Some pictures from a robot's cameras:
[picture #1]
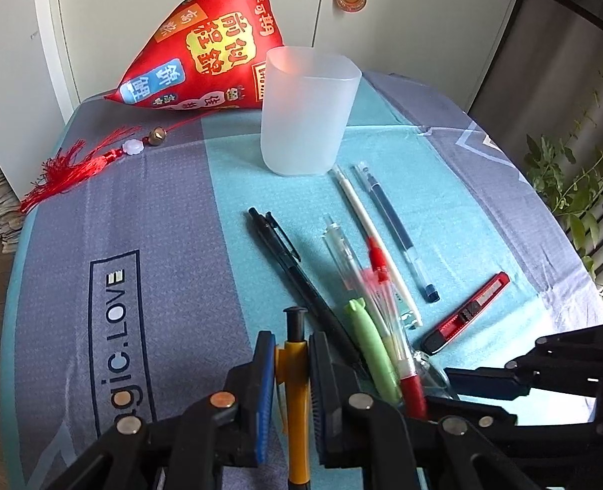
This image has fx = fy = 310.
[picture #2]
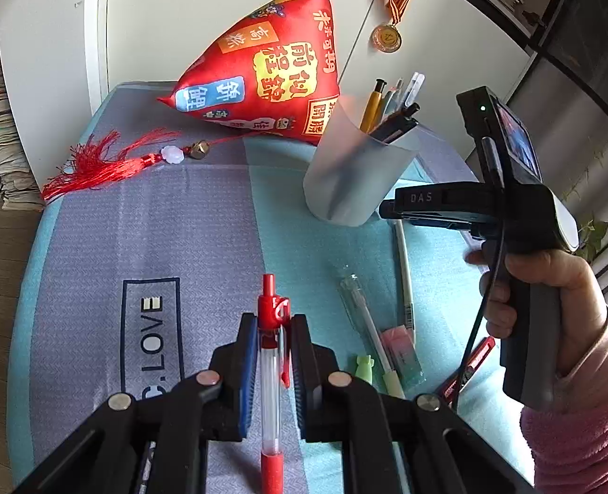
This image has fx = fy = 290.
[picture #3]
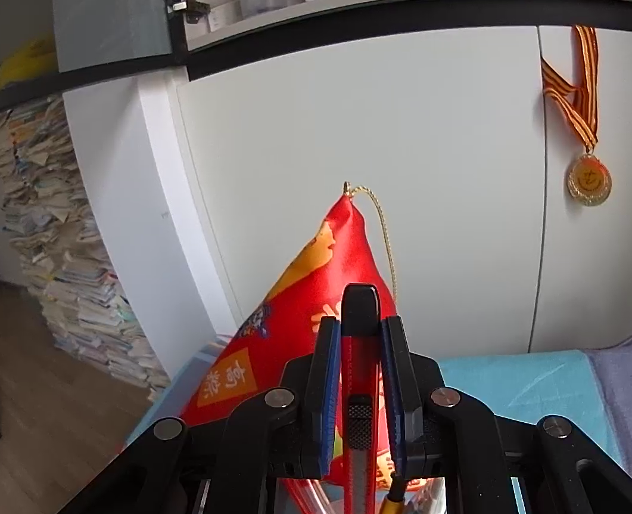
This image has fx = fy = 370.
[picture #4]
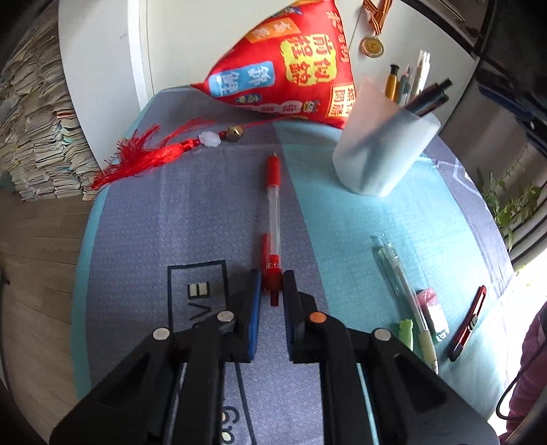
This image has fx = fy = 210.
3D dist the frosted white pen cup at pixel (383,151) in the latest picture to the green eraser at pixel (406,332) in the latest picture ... 5.4 in
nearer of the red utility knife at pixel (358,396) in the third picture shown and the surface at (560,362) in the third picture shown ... The red utility knife at pixel (358,396) in the third picture shown
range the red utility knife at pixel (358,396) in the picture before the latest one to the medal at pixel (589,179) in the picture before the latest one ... 16.8 in
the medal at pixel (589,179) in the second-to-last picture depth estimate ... 14.0 in
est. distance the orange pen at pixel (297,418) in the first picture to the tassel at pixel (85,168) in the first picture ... 10.4 in
